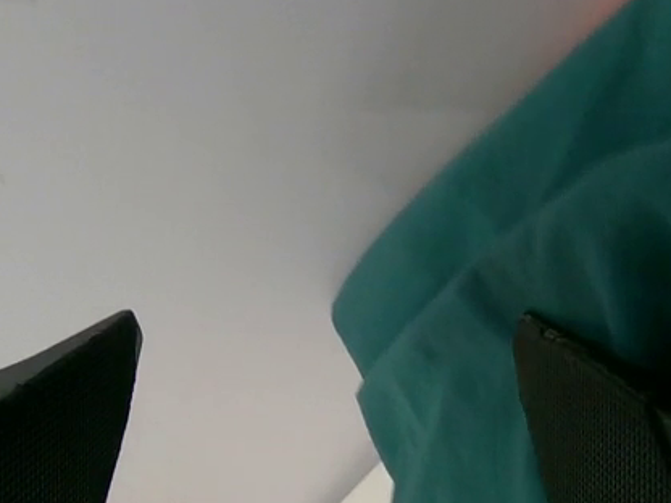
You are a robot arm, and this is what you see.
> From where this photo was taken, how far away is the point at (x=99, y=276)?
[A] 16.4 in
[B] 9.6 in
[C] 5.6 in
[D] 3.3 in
[B]
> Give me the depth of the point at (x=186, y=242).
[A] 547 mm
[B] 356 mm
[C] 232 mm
[C]
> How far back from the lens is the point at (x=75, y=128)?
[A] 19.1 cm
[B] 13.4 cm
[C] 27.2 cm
[A]
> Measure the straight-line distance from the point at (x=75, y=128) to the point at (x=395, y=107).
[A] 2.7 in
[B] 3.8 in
[B]
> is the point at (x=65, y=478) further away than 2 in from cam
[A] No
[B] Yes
[B]
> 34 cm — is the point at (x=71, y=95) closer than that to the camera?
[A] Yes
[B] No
[A]
